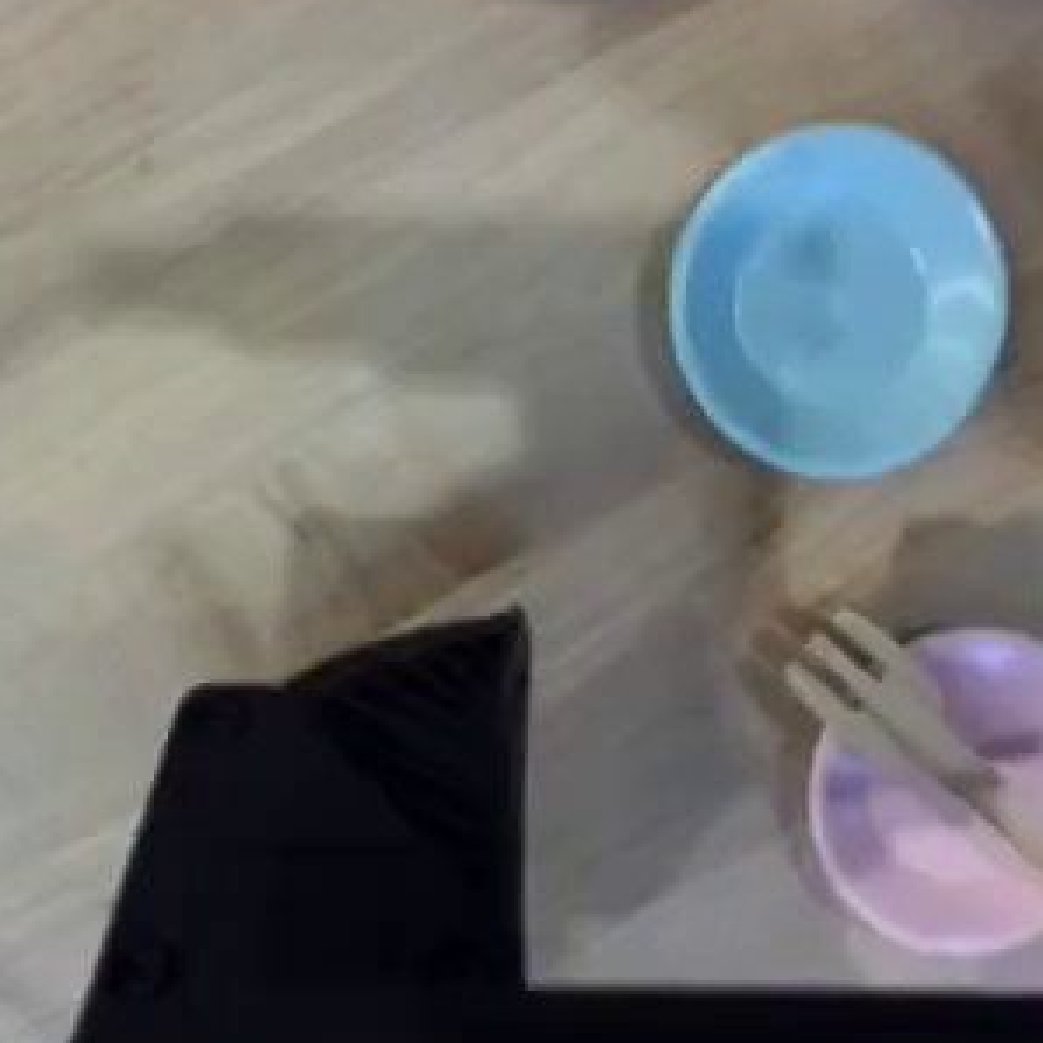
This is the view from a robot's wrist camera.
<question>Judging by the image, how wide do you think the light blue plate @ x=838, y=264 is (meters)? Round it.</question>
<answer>0.08 m</answer>
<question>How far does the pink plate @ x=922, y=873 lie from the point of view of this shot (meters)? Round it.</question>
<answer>0.31 m</answer>
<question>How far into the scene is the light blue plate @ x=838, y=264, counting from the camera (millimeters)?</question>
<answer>300 mm</answer>
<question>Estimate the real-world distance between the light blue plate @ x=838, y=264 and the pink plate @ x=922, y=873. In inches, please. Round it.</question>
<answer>6 in</answer>
